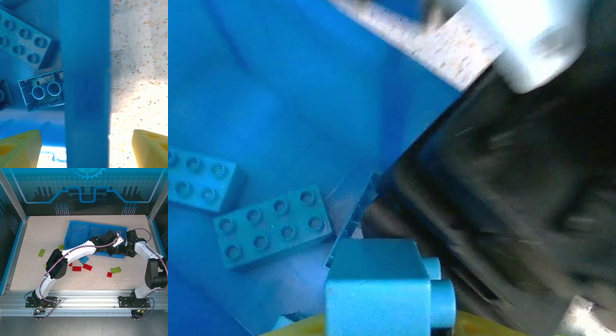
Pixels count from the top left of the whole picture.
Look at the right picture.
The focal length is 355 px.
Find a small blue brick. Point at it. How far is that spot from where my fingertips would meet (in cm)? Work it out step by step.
Where the fingertips would meet: at (392, 329), depth ≈ 9.3 cm
Small blue brick: at (375, 295), depth ≈ 6.3 cm
Ahead = object depth - fingertip depth = 6.3 - 9.3 = -3.0 cm
Right of the fingertips ≈ -0.3 cm
Down from the fingertips ≈ -1.7 cm
Straight-line distance = sqrt(ahead^2 + right^2 + down^2) = sqrt((-3.0)^2 + (-0.3)^2 + (-1.7)^2) = 3.5 cm
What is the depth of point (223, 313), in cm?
20.3
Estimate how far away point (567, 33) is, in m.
0.07
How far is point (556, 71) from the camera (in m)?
0.07
